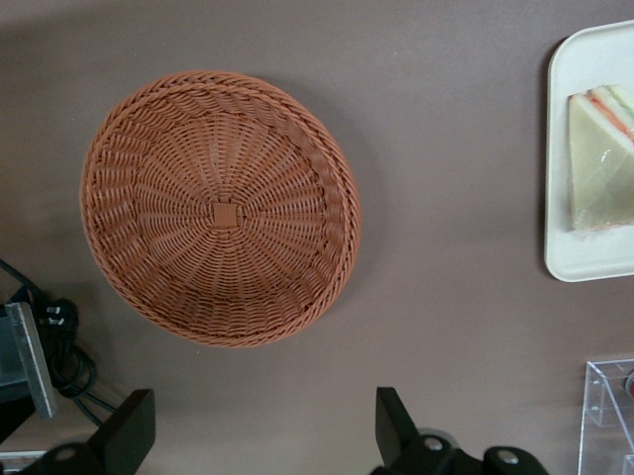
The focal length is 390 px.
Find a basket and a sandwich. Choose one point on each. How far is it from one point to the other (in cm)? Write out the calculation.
Basket: pixel (220, 208), depth ~ 42.5 cm
Sandwich: pixel (600, 163), depth ~ 38.7 cm
Offset across the image ~ 39.7 cm
Depth offset = 42.5 - 38.7 = 3.8 cm
Total distance = sqrt(offset across the image**2 + depth offset**2) = sqrt(39.7**2 + 3.8**2) = 39.9 cm
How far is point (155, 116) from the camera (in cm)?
38.3
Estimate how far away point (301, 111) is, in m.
0.353
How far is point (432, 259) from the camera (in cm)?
45.3
